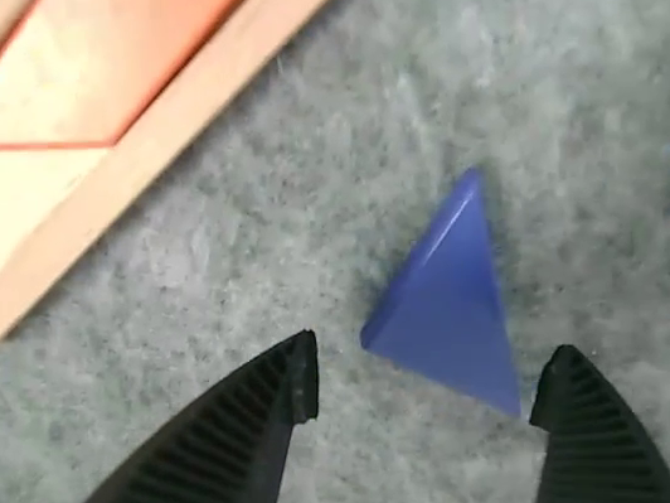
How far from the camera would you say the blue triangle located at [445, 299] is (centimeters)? 13.3 cm
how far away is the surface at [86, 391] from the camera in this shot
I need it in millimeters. 151 mm
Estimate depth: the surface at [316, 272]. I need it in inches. 5.5 in
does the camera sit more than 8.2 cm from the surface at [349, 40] Yes
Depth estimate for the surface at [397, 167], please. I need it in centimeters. 12.9 cm
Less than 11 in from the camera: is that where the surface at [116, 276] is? Yes
